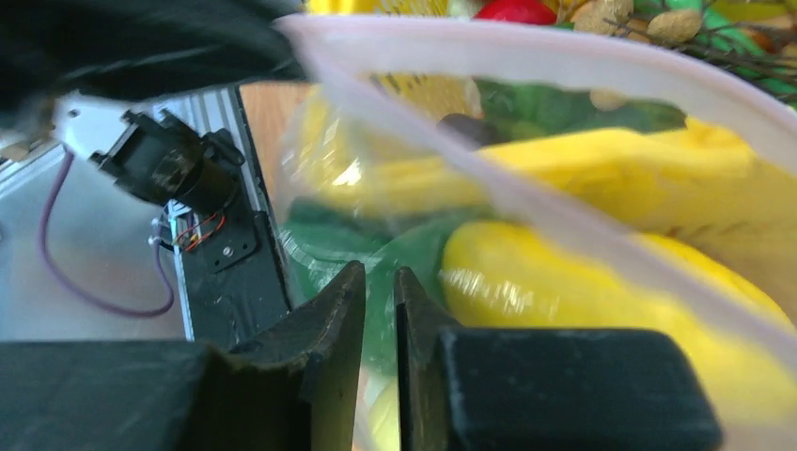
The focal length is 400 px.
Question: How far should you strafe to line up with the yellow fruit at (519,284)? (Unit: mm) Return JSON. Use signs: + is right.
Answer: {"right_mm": 48}

